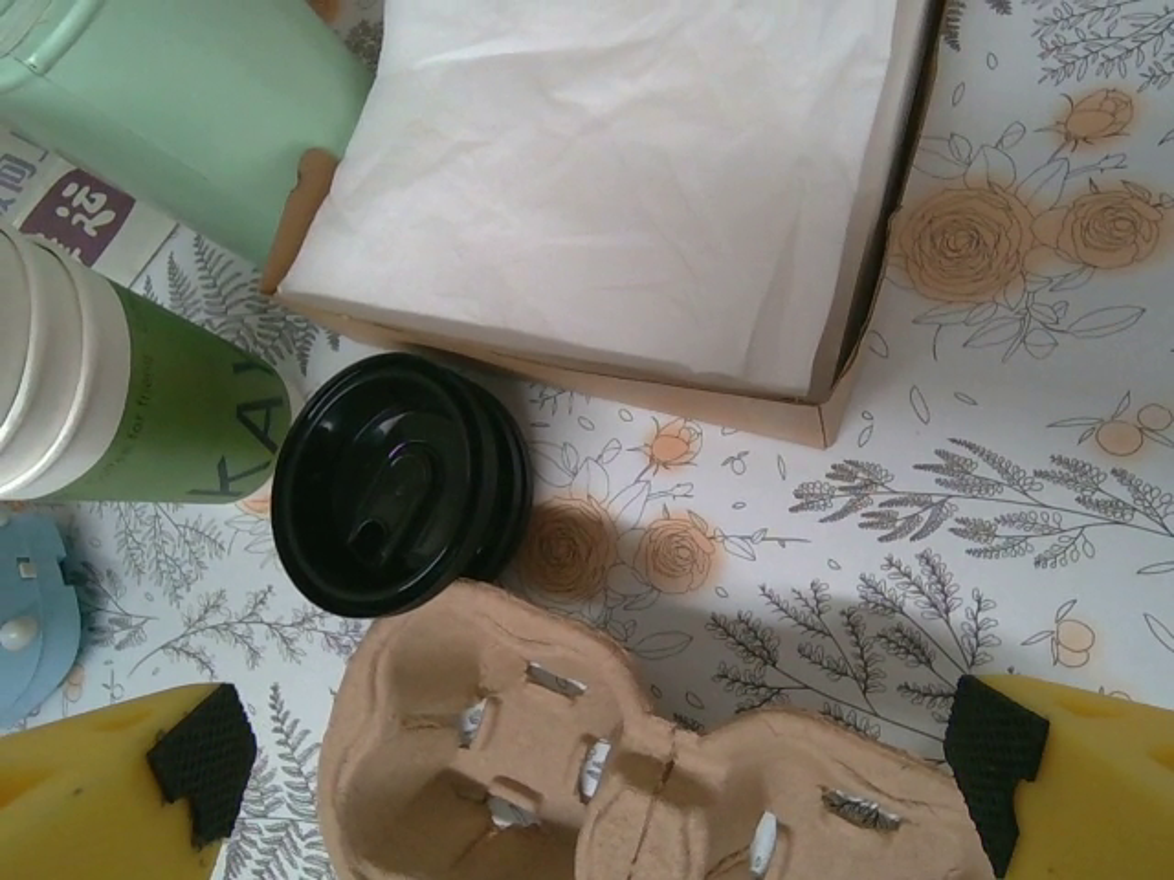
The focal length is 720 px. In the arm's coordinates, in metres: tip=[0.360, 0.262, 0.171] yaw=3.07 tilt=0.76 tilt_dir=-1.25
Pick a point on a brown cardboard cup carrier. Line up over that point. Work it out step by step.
Brown cardboard cup carrier: pixel (499, 750)
Going straight down, the gripper lands at: (762, 654)
Gap right in the picture ≈ -0.094 m
Gap up in the picture ≈ -0.032 m
Picture right, in the arm's axes = (cos(yaw), sin(yaw)) = (cos(3.07), sin(3.07)) = (-0.997, 0.072)
Picture up, in the arm's axes = (-sin(yaw), cos(yaw)) = (-0.072, -0.997)
Move = gap right * picture right + gap up * picture up = -0.094 * (-0.997, 0.072) + (-0.032) * (-0.072, -0.997) = (0.096, 0.025) m
Goal = tip + move = (0.360, 0.262) + (0.096, 0.025) = (0.456, 0.287) m
Distance to move = sqrt(0.096^2 + 0.025^2) = 0.099 m
Lined up already (within 0.02 m)? 0.099 >= 0.02, so no
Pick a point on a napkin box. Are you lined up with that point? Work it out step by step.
Napkin box: pixel (809, 420)
Going straight down, the gripper lands at: (762, 654)
Gap right in the picture ≈ 0.024 m
Gap up in the picture ≈ 0.067 m
Picture right, in the arm's axes = (cos(yaw), sin(yaw)) = (cos(3.07), sin(3.07)) = (-0.997, 0.072)
Picture up, in the arm's axes = (-sin(yaw), cos(yaw)) = (-0.072, -0.997)
Move = gap right * picture right + gap up * picture up = 0.024 * (-0.997, 0.072) + 0.067 * (-0.072, -0.997) = (-0.029, -0.065) m
Goal = tip + move = (0.360, 0.262) + (-0.029, -0.065) = (0.331, 0.197) m
Distance to move = sqrt((-0.029)^2 + (-0.065)^2) = 0.071 m
Lined up (within 0.02 m)? 0.071 >= 0.02, so no
